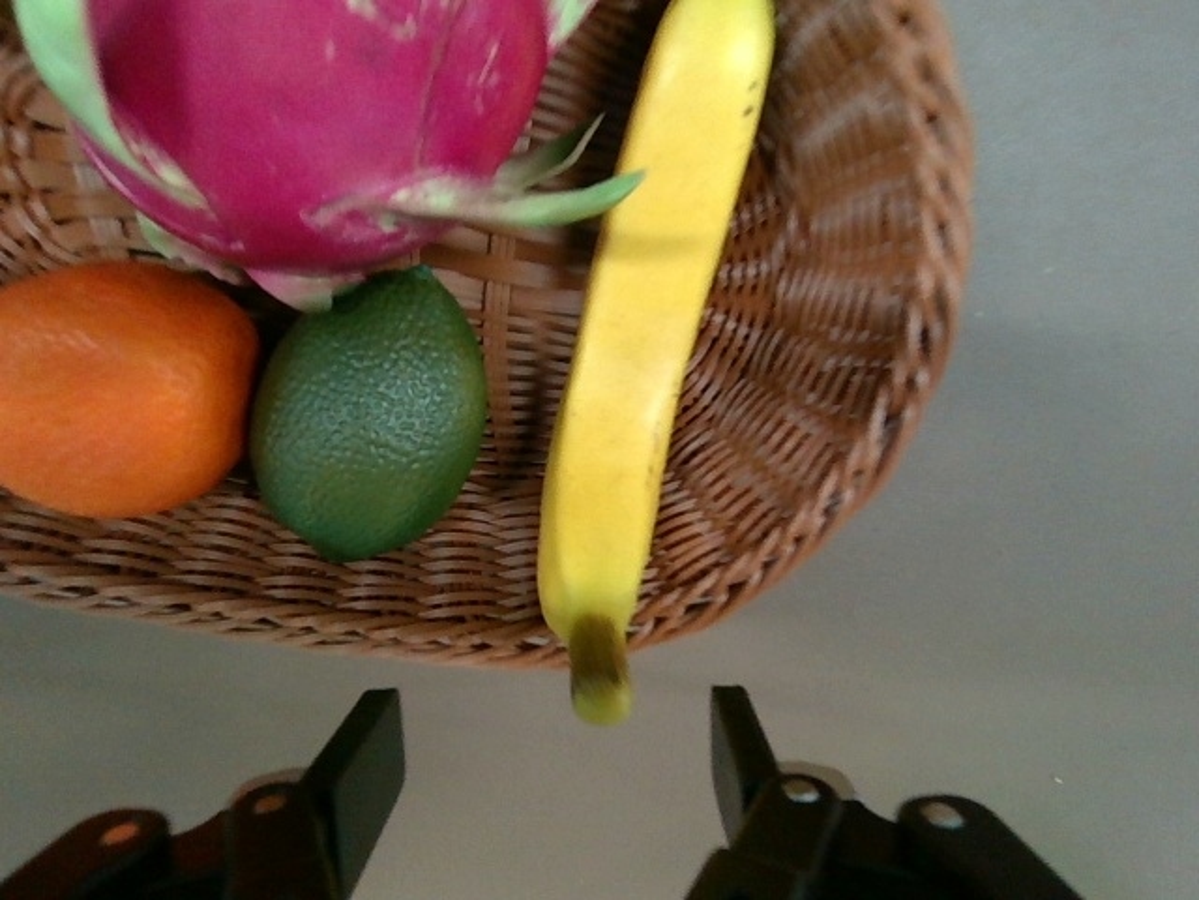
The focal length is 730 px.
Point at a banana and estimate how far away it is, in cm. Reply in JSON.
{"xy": [658, 319], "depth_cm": 19.9}
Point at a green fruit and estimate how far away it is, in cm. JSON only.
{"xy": [370, 411], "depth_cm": 19.7}
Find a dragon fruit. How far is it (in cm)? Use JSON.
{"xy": [319, 111], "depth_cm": 13.6}
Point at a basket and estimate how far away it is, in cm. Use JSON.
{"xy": [855, 359], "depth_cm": 21.3}
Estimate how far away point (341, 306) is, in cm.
19.8
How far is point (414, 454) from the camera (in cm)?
20.4
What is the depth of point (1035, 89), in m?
0.250
